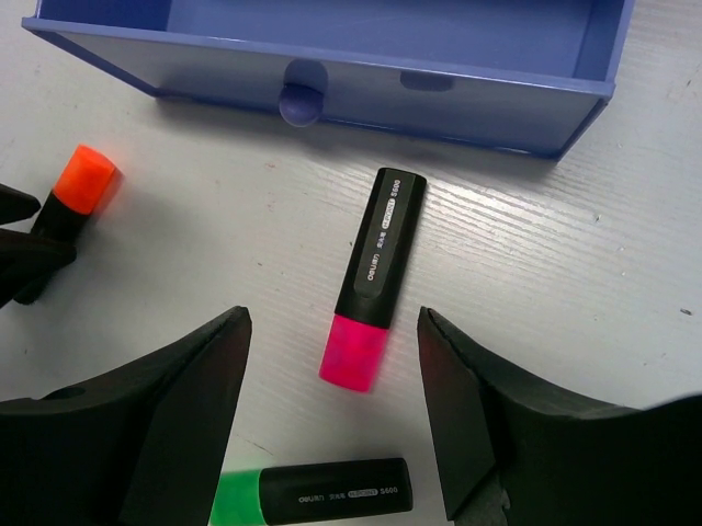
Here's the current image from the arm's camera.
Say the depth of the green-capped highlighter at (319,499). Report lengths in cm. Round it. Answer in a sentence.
The estimated depth of the green-capped highlighter at (319,499) from the camera is 20 cm.
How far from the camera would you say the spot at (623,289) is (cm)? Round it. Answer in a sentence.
Measured from the camera, the spot at (623,289) is 18 cm away.
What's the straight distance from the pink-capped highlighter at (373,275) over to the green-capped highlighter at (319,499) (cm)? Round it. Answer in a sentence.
The pink-capped highlighter at (373,275) and the green-capped highlighter at (319,499) are 11 cm apart.
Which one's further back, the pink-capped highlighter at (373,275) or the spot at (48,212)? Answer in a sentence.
Between the pink-capped highlighter at (373,275) and the spot at (48,212), the greater distance from the camera belongs to the spot at (48,212).
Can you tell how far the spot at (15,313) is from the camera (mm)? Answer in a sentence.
In this image, the depth of the spot at (15,313) is roughly 276 mm.
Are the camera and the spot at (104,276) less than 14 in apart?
yep
